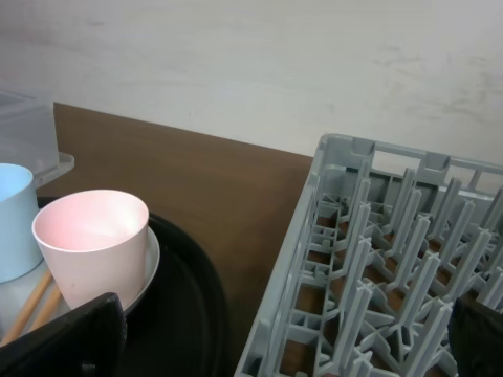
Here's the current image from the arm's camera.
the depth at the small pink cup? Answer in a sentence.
The small pink cup is at a depth of 28.0 centimetres.
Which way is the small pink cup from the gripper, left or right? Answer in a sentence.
To line up with the small pink cup, the gripper must shift left.
